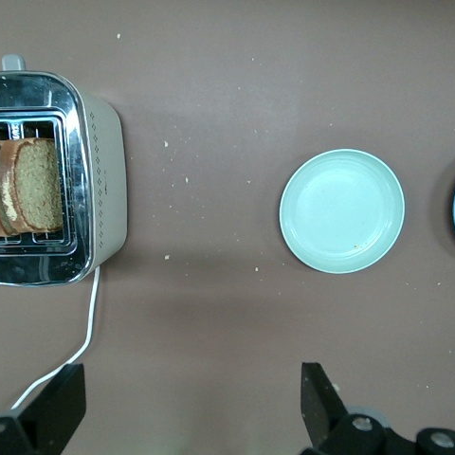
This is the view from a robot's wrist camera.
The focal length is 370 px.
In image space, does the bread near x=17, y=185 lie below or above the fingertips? above
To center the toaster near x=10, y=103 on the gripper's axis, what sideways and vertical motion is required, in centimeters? left by 22.0 centimeters; up by 18.3 centimeters
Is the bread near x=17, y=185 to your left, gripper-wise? yes
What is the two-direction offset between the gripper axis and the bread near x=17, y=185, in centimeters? left by 19.8 centimeters; up by 9.1 centimeters
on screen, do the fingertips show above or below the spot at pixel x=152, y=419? above
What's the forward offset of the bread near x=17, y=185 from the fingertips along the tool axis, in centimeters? about 22.3 centimeters
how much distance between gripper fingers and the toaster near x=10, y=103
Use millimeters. about 384 millimeters
